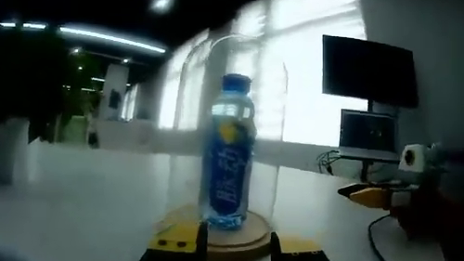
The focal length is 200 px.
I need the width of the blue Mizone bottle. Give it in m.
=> The blue Mizone bottle: about 0.057 m.
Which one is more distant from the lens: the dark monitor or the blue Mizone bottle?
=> My answer is the dark monitor.
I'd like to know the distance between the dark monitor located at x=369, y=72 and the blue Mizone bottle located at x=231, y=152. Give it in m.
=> They're about 1.092 m apart.
